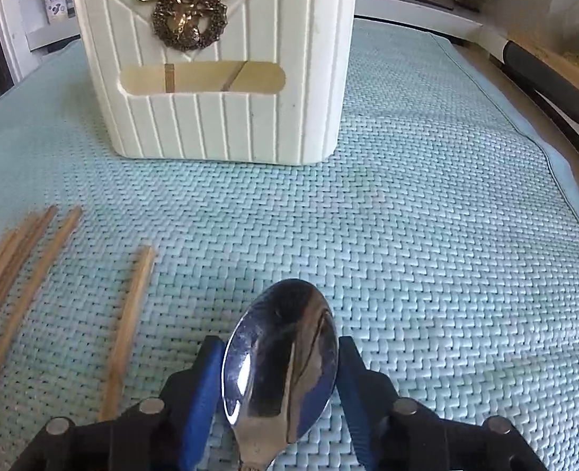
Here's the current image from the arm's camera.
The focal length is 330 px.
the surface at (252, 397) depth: 3.8 inches
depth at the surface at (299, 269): 6.0 inches
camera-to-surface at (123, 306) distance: 5.2 inches
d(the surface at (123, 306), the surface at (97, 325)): 0.6 inches
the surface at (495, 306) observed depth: 5.6 inches
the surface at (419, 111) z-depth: 10.6 inches
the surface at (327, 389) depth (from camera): 3.9 inches
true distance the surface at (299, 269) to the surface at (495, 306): 4.1 inches
